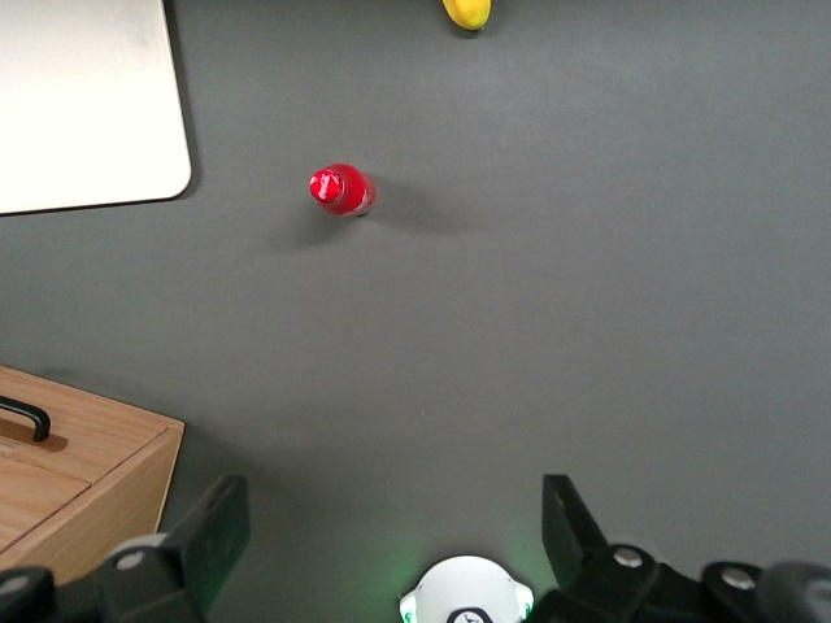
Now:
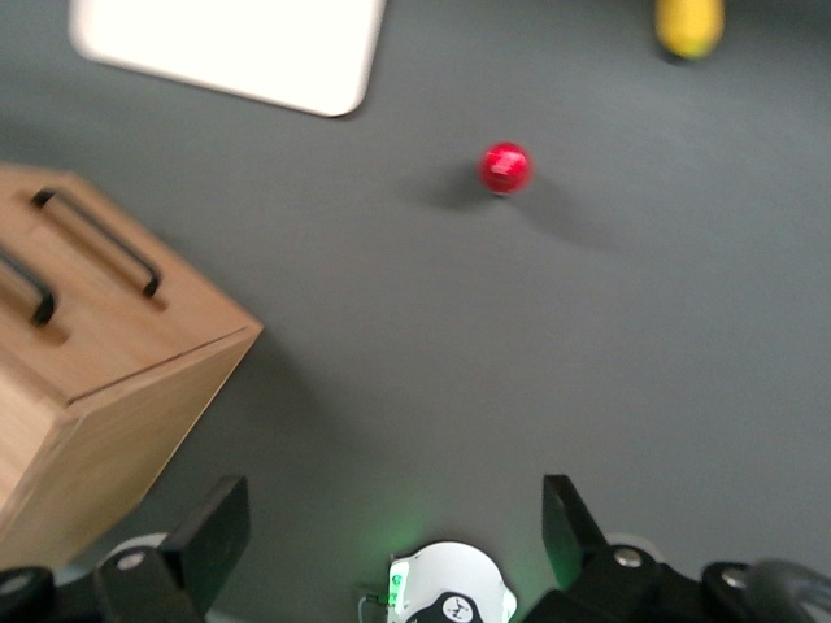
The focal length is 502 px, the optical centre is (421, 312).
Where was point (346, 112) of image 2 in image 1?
[185, 187]
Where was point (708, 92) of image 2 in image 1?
[511, 52]
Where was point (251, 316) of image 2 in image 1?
[166, 418]
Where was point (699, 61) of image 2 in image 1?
[489, 27]
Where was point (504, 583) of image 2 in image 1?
[512, 578]
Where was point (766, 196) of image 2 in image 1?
[602, 126]
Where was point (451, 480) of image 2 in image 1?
[423, 501]
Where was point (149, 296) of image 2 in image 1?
[43, 440]
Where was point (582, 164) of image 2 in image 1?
[424, 157]
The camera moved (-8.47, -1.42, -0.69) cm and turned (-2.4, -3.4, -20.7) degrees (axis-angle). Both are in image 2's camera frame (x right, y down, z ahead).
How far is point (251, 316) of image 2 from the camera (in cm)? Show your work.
Same point in image 1: (166, 418)
Lens distortion: small
With the camera's turn undone = (166, 418) rotated by (2.4, 3.4, 20.7) degrees = (186, 306)
Shift in x = 186 - 251 = -65 px
Pixels from centre = 186 - 421 = -235 px
Depth = (focal length · move right - pixels from centre · move ahead) / shift = (502 · (-8.47) - (-235) · (-0.69)) / (-65) = (-4251.94 - 162.15) / (-65) = -4414.09 / (-65) = 67.9 cm
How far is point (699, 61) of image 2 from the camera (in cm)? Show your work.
Same point in image 1: (489, 27)
Lens distortion: small
With the camera's turn undone = (489, 27) rotated by (2.4, 3.4, 20.7) degrees = (626, 44)
Shift in x = 626 - 699 = -73 px
Pixels from centre = 626 - 421 = 205 px
Depth = (focal length · move right - pixels from centre · move ahead) / shift = (502 · (-8.47) - 205 · (-0.69)) / (-73) = (-4251.94 - (-141.45)) / (-73) = -4110.49 / (-73) = 56.3 cm
